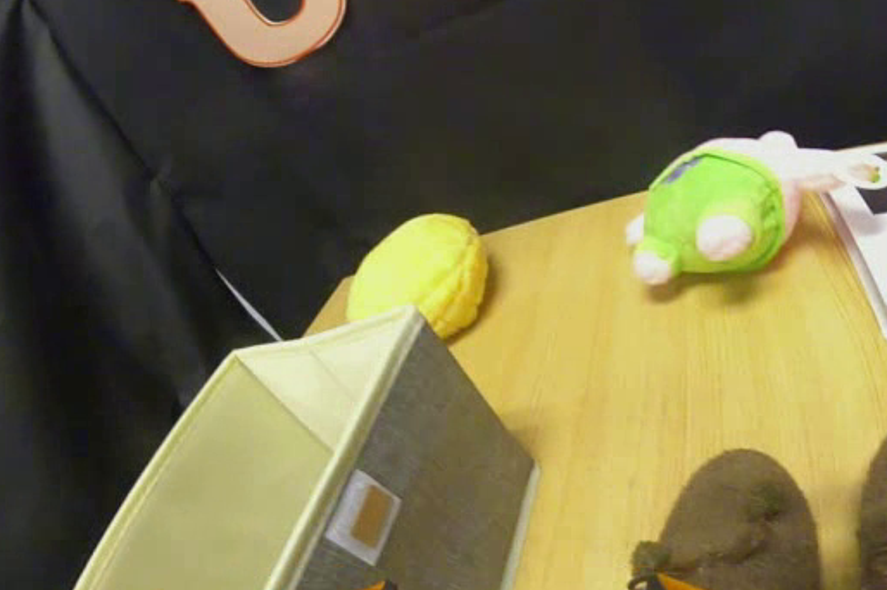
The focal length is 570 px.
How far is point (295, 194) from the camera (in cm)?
89.3
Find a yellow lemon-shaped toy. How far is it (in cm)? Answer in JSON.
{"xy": [421, 269], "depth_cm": 54.2}
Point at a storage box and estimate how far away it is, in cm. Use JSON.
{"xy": [337, 477], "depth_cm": 22.5}
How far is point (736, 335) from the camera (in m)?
0.418
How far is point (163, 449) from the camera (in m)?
0.332
